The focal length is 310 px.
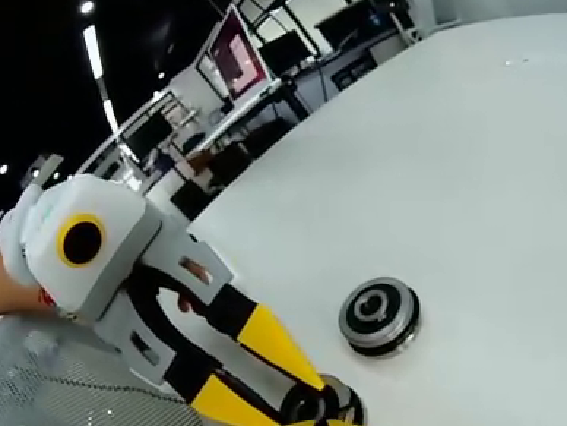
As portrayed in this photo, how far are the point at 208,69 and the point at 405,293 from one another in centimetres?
579.6

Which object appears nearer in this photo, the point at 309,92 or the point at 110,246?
the point at 110,246

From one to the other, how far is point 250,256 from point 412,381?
23.1 centimetres

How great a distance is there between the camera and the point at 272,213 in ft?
1.255

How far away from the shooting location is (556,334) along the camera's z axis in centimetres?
8.7

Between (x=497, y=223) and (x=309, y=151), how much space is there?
364 mm

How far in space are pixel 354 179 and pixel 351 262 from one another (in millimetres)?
127

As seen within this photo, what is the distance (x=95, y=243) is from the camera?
0.134 metres

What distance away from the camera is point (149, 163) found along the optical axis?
3.671 meters

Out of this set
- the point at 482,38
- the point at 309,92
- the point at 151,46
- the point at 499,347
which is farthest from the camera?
the point at 151,46

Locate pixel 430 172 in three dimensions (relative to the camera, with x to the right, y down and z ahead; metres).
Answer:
(0.125, -0.039, 0.245)

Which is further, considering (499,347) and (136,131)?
(136,131)

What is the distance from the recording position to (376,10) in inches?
79.69

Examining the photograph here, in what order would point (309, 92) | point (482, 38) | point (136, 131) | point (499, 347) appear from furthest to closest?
point (136, 131), point (309, 92), point (482, 38), point (499, 347)

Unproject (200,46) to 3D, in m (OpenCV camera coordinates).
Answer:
(-1.459, -2.891, 4.623)

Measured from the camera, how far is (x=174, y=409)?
208 millimetres

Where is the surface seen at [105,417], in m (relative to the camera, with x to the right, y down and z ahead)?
(-0.146, 0.147, 0.172)

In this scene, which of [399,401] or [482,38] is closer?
[399,401]

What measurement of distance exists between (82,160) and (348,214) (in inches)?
228.72

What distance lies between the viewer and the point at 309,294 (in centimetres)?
21.9

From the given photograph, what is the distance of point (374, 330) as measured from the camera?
0.137 meters

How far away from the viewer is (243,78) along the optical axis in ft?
2.686

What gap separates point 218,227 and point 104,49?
3787mm
